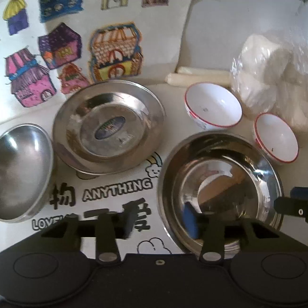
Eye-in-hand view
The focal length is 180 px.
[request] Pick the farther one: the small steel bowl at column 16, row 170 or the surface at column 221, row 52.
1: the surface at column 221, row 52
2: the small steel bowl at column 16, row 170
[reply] 1
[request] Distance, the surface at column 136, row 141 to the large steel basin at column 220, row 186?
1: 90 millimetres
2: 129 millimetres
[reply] 2
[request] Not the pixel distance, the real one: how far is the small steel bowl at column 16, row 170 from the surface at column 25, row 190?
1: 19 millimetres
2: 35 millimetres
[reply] 2
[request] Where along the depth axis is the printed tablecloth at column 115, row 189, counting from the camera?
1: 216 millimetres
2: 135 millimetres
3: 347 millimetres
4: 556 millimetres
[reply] 1
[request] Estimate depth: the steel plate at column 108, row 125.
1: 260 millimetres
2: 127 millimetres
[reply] 1
